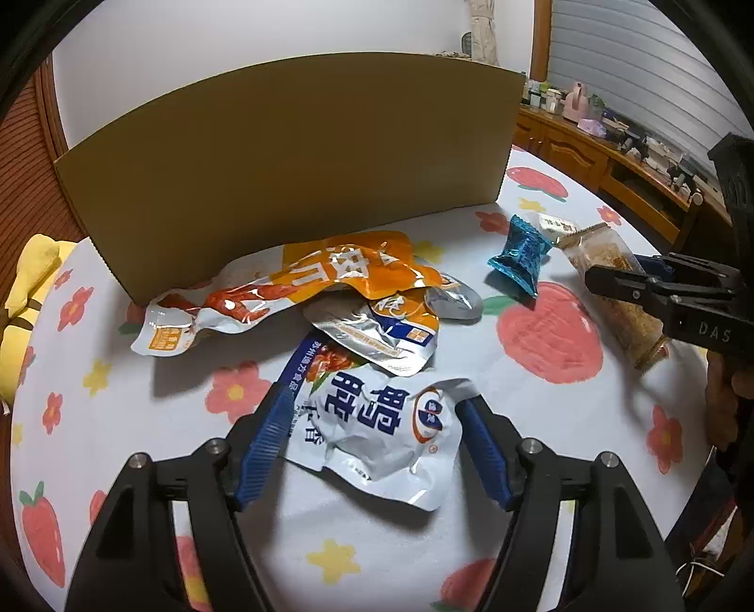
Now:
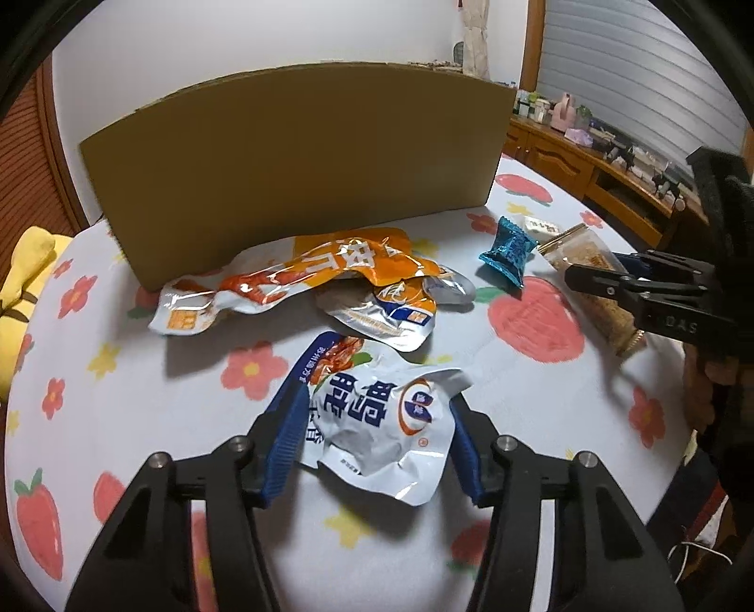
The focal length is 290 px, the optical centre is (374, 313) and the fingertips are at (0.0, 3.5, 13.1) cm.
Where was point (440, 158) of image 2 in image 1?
[442, 152]
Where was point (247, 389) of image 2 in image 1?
[231, 414]
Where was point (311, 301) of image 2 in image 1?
[298, 315]
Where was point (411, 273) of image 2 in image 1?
[409, 284]
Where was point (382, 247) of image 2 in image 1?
[377, 255]
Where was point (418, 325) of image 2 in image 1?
[419, 345]
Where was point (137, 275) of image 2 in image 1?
[126, 289]
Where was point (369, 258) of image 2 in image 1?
[363, 267]
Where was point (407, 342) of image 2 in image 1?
[406, 365]
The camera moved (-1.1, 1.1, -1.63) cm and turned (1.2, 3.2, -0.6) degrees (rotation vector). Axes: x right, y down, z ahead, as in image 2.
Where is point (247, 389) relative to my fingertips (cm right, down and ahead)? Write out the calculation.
Same point in image 1: (231, 414)
Lens distortion: too large to triangulate
Depth ≈ 12.8 cm
Right of the camera ≈ -6.2 cm
Down from the camera ≈ 3.7 cm
From the fingertips = (right, down, depth) − fingertips = (-6.2, 3.7, 12.8) − (0.0, 3.5, 13.1) = (-6.2, 0.2, -0.3) cm
Between the fingers? no
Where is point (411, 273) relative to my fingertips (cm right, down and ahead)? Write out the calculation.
Same point in image 1: (409, 284)
Lens distortion: small
With the camera's turn undone = (409, 284) rotated by (-1.2, -3.2, 0.6) degrees = (393, 291)
Disparity in x = 393 − 411 = -18 px
Pixels from centre = 393 − 374 = 19 px
Depth = (focal length × move right − pixels from centre × move ahead) / disparity = (290 × (-1.1) − 19 × (-1.63)) / (-18) = (-319 − (-30.97)) / (-18) = -288.03 / (-18) = 16.0 cm
Right of the camera = (x − centre x) × depth / focal length = (411 − 374) × 16.0 / 290 = 2.0 cm
Down from the camera = (y − centre y) × depth / focal length = (273 − 313) × 16.0 / 290 = -2.2 cm
From the fingertips = (right, down, depth) − fingertips = (2.0, -2.2, 16.0) − (0.0, 3.5, 13.1) = (2.0, -5.7, 2.9) cm
Between the fingers? no
